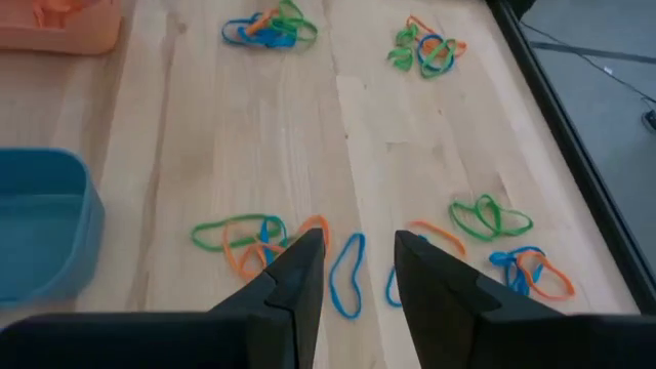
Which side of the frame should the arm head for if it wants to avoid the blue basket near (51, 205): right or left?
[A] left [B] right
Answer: B
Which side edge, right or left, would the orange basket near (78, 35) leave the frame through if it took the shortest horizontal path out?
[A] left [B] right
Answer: A
